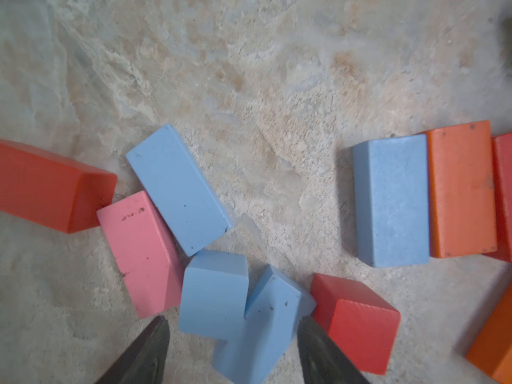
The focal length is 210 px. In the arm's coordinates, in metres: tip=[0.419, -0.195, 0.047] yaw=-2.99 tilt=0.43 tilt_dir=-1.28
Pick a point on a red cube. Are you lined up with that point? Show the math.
Red cube: pixel (359, 320)
Where the gripper would land: (235, 318)
Offset right in the image ≈ 0.055 m
Offset up in the image ≈ 0.001 m
Image right, in the arm's axes = (cos(yaw), sin(yaw)) = (cos(-2.99), sin(-2.99)) = (-0.989, -0.151)
Image up, in the arm's axes = (-sin(yaw), cos(yaw)) = (0.151, -0.989)
Move = offset right * image right + offset up * image up = 0.055 * (-0.989, -0.151) + 0.001 * (0.151, -0.989) = (-0.054, -0.009) m
Target = tip + move = (0.419, -0.195) + (-0.054, -0.009) = (0.365, -0.204) m
Length of the move = sqrt((-0.054)^2 + (-0.009)^2) = 0.055 m
Lined up (within 0.02 m)? 0.055 >= 0.02, so no
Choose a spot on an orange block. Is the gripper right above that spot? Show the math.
Orange block: pixel (461, 202)
Where the gripper would land: (235, 318)
Offset right in the image ≈ 0.110 m
Offset up in the image ≈ 0.049 m
Image right, in the arm's axes = (cos(yaw), sin(yaw)) = (cos(-2.99), sin(-2.99)) = (-0.989, -0.151)
Image up, in the arm's axes = (-sin(yaw), cos(yaw)) = (0.151, -0.989)
Move = offset right * image right + offset up * image up = 0.110 * (-0.989, -0.151) + 0.049 * (0.151, -0.989) = (-0.101, -0.065) m
Target = tip + move = (0.419, -0.195) + (-0.101, -0.065) = (0.318, -0.260) m
Length of the move = sqrt((-0.101)^2 + (-0.065)^2) = 0.120 m
Lined up (within 0.02 m)? 0.120 >= 0.02, so no
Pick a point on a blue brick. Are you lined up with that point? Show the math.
Blue brick: pixel (188, 204)
Where the gripper would land: (235, 318)
Offset right in the image ≈ -0.024 m
Offset up in the image ≈ 0.048 m
Image right, in the arm's axes = (cos(yaw), sin(yaw)) = (cos(-2.99), sin(-2.99)) = (-0.989, -0.151)
Image up, in the arm's axes = (-sin(yaw), cos(yaw)) = (0.151, -0.989)
Move = offset right * image right + offset up * image up = -0.024 * (-0.989, -0.151) + 0.048 * (0.151, -0.989) = (0.031, -0.044) m
Target = tip + move = (0.419, -0.195) + (0.031, -0.044) = (0.450, -0.239) m
Length of the move = sqrt(0.031^2 + (-0.044)^2) = 0.054 m
Lined up (within 0.02 m)? 0.054 >= 0.02, so no
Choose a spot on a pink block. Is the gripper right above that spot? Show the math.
Pink block: pixel (133, 224)
Where the gripper would land: (235, 318)
Offset right in the image ≈ -0.053 m
Offset up in the image ≈ 0.039 m
Image right, in the arm's axes = (cos(yaw), sin(yaw)) = (cos(-2.99), sin(-2.99)) = (-0.989, -0.151)
Image up, in the arm's axes = (-sin(yaw), cos(yaw)) = (0.151, -0.989)
Move = offset right * image right + offset up * image up = -0.053 * (-0.989, -0.151) + 0.039 * (0.151, -0.989) = (0.058, -0.031) m
Target = tip + move = (0.419, -0.195) + (0.058, -0.031) = (0.477, -0.226) m
Length of the move = sqrt(0.058^2 + (-0.031)^2) = 0.066 m
Lined up (within 0.02 m)? 0.066 >= 0.02, so no
